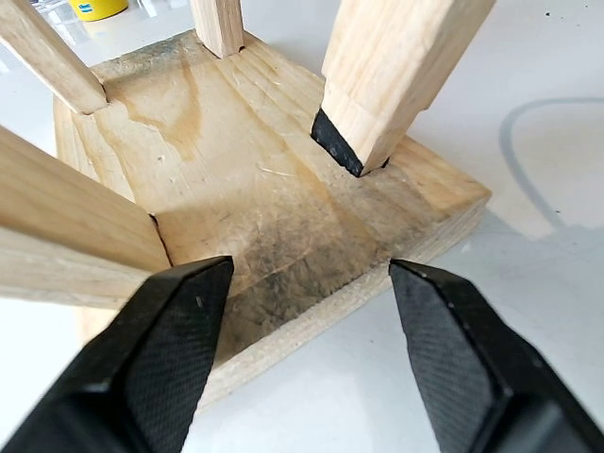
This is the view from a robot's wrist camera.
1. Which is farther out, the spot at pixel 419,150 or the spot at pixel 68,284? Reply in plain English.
The spot at pixel 419,150 is deeper.
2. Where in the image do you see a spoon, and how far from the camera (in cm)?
I don't see a spoon.
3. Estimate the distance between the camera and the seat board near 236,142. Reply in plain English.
The camera is 14.5 centimeters from the seat board near 236,142.
